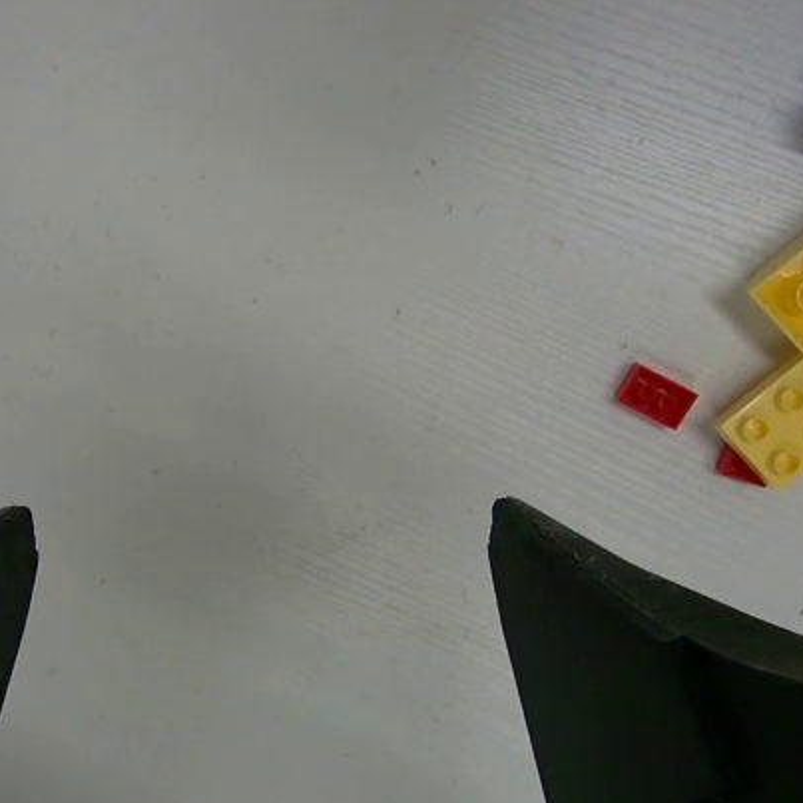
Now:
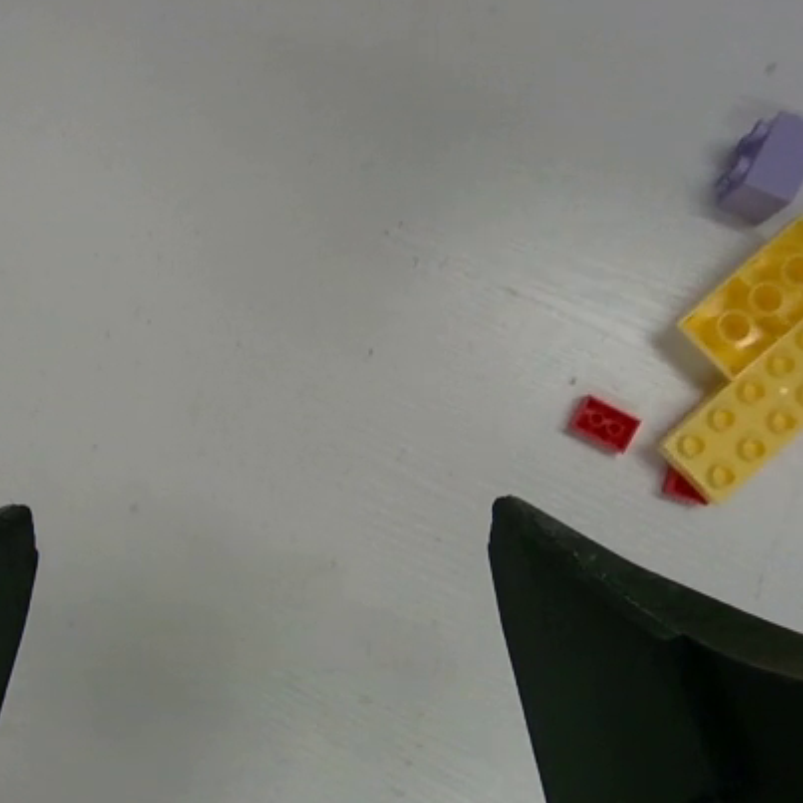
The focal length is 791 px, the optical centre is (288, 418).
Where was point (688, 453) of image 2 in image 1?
[748, 437]
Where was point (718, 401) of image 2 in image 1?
[789, 378]
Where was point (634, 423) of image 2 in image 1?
[690, 397]
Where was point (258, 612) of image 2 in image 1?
[284, 577]
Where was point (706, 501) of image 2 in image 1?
[765, 484]
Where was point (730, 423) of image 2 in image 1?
[800, 404]
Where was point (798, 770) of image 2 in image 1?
on the gripper
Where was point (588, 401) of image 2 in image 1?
[639, 370]
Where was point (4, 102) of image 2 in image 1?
out of view
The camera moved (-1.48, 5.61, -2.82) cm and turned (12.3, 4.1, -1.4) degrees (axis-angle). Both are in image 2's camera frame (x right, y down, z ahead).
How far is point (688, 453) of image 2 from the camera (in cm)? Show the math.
Same point in image 1: (748, 437)
Lens distortion: small
Corrected for the turn = (748, 437) rotated by (-12.3, -4.1, 1.4) degrees = (685, 617)
Disparity in y = 617 - 453 = 164 px
Pixels from centre = 617 - 418 = 199 px
Depth = (focal length × move down - pixels from centre × move ahead) / disparity = (791 × 5.61 - 199 × (-2.82)) / 164 = (4437.51 - (-561.18)) / 164 = 4998.69 / 164 = 30.5 cm
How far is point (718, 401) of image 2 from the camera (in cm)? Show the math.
Same point in image 1: (789, 378)
Lens distortion: small
Corrected for the turn = (789, 378) rotated by (-12.3, -4.1, 1.4) degrees = (718, 559)
Disparity in y = 559 - 401 = 158 px
Pixels from centre = 559 - 418 = 141 px
Depth = (focal length × move down - pixels from centre × move ahead) / disparity = (791 × 5.61 - 141 × (-2.82)) / 158 = (4437.51 - (-397.62)) / 158 = 4835.13 / 158 = 30.6 cm
